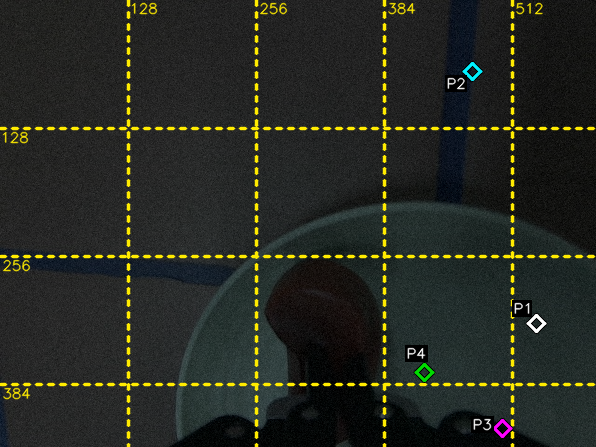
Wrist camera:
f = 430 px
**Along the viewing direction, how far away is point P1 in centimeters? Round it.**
17 centimeters

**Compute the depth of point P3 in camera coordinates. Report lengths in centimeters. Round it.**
11 centimeters

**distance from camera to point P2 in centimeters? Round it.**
16 centimeters

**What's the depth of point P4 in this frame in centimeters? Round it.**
18 centimeters

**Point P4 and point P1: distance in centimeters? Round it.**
5 centimeters

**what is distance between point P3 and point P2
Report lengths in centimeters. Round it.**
12 centimeters

